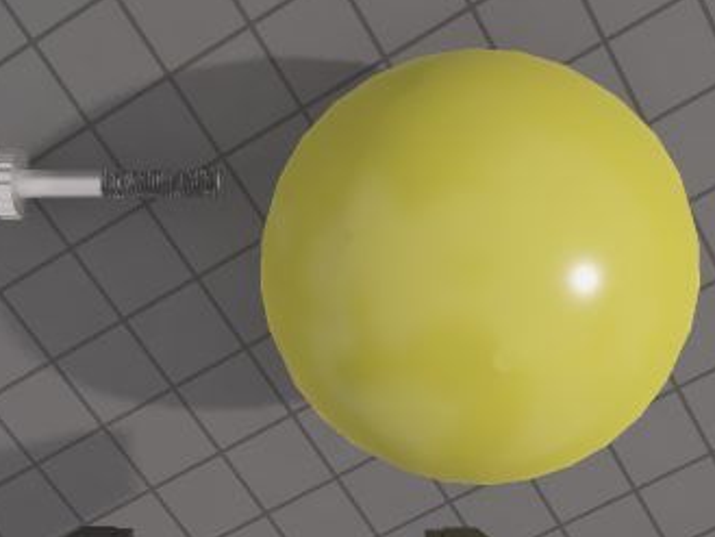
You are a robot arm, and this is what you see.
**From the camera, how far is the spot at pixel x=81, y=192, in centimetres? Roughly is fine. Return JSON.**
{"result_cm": 17}

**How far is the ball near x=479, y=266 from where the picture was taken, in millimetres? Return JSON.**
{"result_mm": 116}

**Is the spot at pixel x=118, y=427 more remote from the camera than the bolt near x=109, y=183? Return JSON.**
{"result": true}

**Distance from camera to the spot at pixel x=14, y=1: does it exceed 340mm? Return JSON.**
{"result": false}

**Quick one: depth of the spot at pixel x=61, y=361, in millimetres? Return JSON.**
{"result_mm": 186}

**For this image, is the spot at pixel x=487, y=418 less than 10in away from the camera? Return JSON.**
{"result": true}

